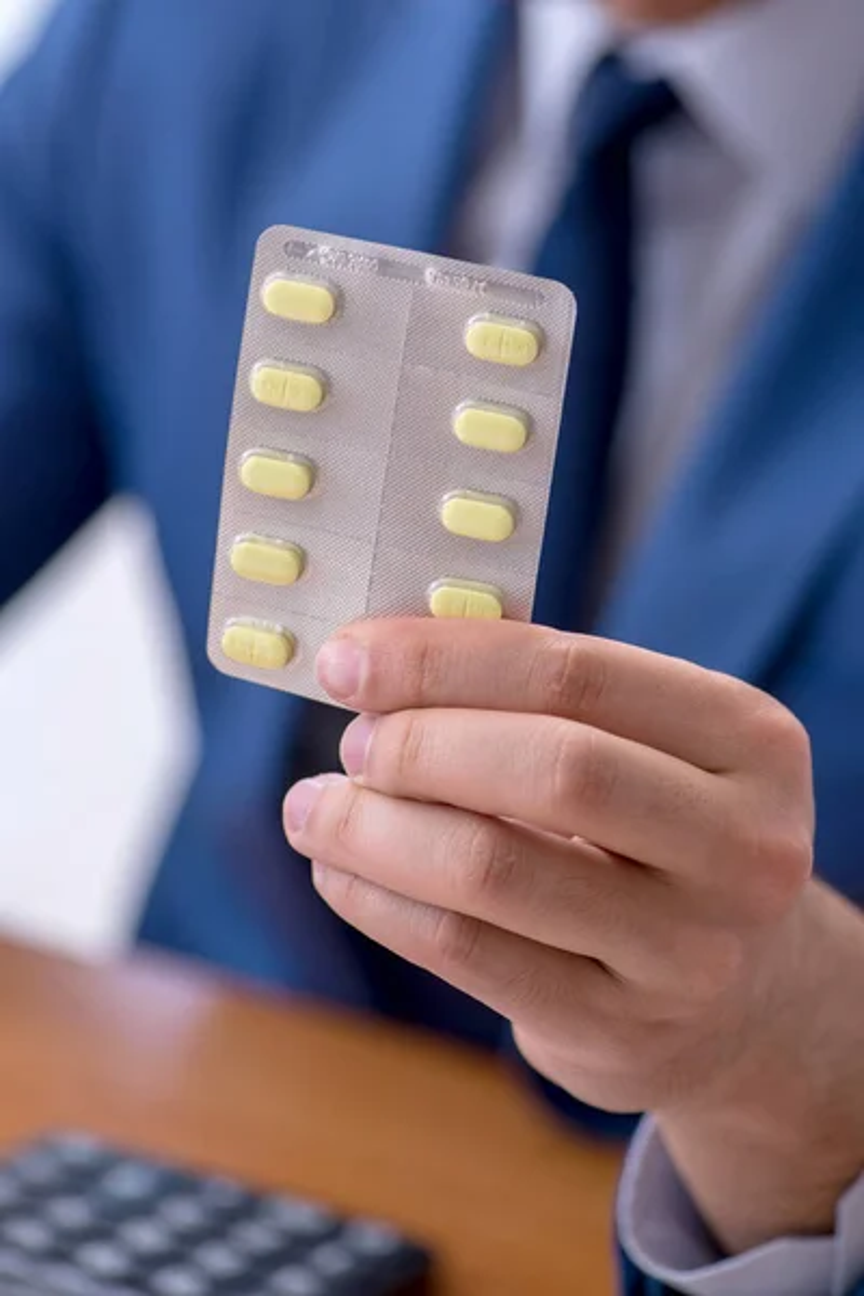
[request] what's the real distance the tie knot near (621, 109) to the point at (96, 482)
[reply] 30.2 cm
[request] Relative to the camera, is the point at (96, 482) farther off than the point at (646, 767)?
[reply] Yes
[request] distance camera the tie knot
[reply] 99.5 cm
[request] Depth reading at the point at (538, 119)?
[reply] 105.9 cm
